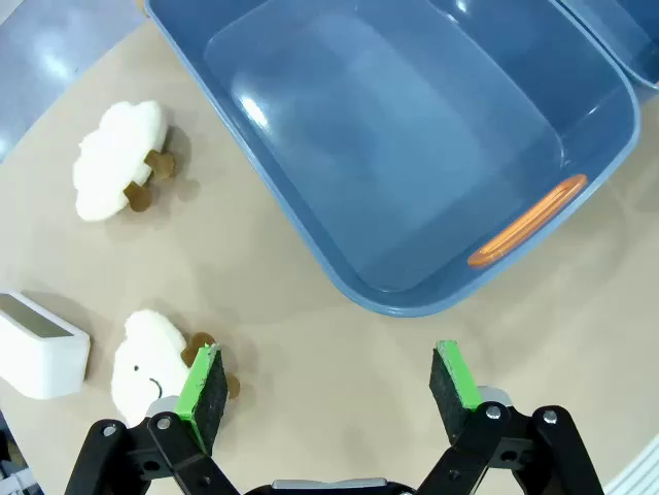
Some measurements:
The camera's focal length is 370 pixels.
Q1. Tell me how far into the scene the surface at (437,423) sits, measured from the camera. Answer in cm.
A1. 22.8

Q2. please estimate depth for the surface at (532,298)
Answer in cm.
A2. 23.0

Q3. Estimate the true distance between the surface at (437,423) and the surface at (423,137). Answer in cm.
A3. 19.5

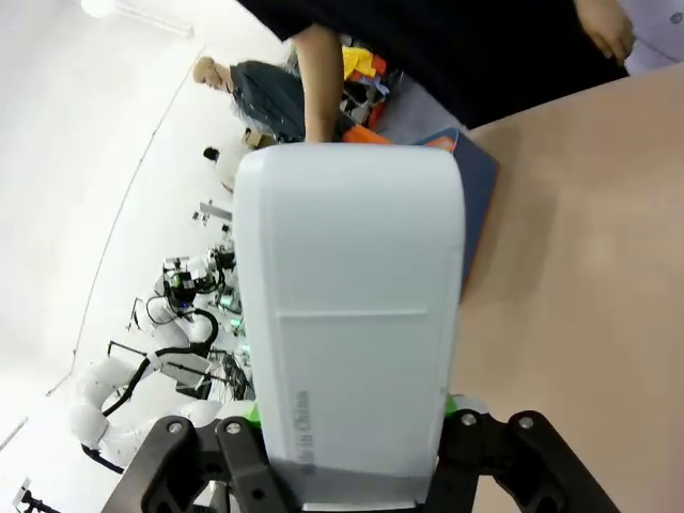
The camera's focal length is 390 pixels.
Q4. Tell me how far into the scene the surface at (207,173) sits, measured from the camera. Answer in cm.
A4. 412.8

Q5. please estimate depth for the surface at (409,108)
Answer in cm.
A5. 345.8

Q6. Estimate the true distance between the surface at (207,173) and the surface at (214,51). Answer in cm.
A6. 158.7

